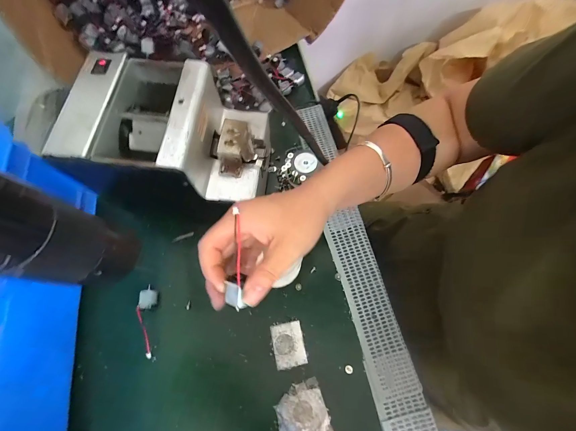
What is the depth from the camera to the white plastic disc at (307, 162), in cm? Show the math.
Edge pixels: (293, 162), (318, 162)
True span parallel to the image plane ~ 3.4 cm
Span in the image = 318 - 293 = 25 px
Focal length ~ 260 px
Depth = focal length * true span / span in the image = 260 * 3.4 / 25 = 35.4 cm
